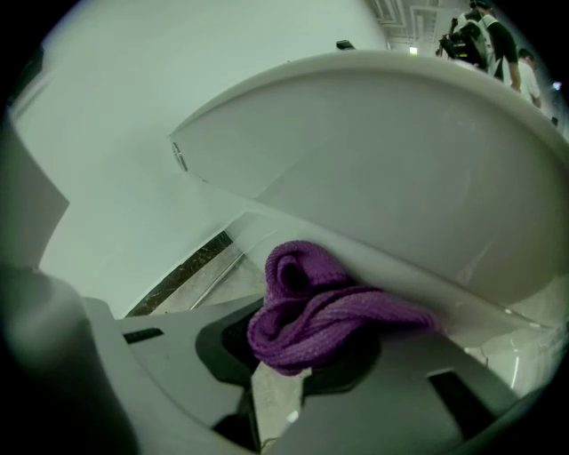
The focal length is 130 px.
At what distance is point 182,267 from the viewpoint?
1.680ft

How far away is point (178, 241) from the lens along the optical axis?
46.8cm

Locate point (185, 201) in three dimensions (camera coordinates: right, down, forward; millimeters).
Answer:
(-386, -106, 439)

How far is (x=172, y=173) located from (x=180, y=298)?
532 millimetres

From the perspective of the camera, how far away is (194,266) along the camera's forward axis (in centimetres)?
55.7

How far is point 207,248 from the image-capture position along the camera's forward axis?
0.584 metres

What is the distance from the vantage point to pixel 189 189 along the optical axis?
43.5cm

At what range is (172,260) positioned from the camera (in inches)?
18.47

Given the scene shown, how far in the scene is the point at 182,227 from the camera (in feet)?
1.526

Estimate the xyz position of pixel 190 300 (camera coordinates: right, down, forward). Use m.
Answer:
(-0.420, 0.314, 0.476)

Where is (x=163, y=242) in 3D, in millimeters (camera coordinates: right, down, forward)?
(-484, 52, 419)

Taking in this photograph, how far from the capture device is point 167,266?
0.457 m

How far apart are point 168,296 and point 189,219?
407mm

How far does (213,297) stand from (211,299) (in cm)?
1.6

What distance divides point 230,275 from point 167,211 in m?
0.363

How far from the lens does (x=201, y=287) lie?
522mm
